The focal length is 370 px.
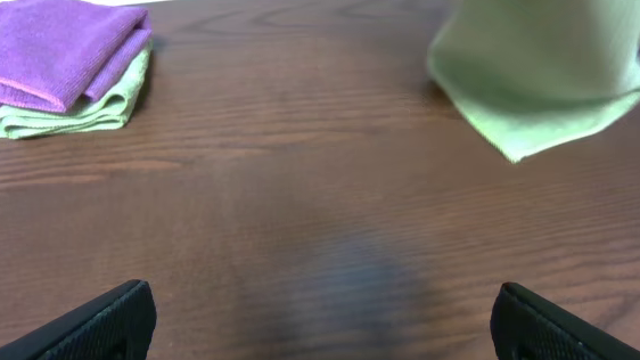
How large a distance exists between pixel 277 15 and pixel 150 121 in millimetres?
243

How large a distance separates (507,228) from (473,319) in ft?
0.25

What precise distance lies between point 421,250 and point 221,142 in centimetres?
19.1

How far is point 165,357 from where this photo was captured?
21.0 cm

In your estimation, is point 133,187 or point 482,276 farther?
point 133,187

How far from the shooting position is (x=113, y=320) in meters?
0.08

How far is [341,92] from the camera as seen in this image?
0.37 metres

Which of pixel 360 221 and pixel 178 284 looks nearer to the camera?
pixel 178 284

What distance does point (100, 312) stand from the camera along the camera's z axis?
75 millimetres

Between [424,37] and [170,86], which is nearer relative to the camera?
[170,86]

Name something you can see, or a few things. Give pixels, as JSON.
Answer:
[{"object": "lime-green cloth", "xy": [546, 63]}]

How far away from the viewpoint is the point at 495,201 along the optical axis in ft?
0.92

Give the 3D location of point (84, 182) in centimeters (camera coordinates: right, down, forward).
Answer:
(-19.0, 0.2, 29.7)

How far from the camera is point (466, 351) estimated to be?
0.21 meters

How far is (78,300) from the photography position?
233mm

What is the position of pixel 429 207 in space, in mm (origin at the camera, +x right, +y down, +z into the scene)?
(82, 21, 277)

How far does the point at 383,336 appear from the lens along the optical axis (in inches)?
8.53

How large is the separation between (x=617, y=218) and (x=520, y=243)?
8.1 cm
